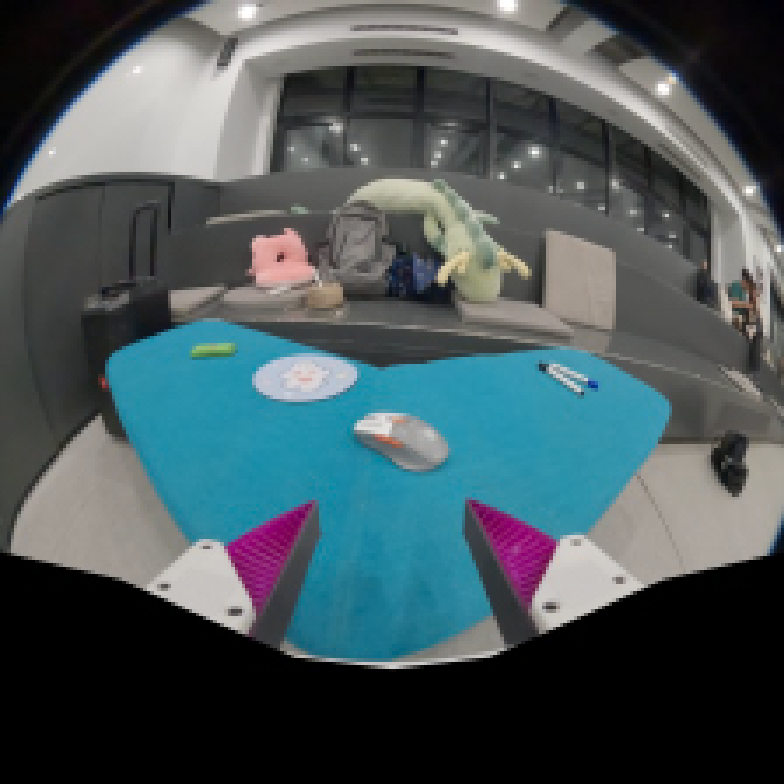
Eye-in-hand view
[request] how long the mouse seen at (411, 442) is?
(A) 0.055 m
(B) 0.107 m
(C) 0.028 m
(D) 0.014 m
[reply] B
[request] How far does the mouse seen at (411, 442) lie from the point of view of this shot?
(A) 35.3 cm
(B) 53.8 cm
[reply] A
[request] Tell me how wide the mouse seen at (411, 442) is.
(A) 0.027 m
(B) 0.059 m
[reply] B
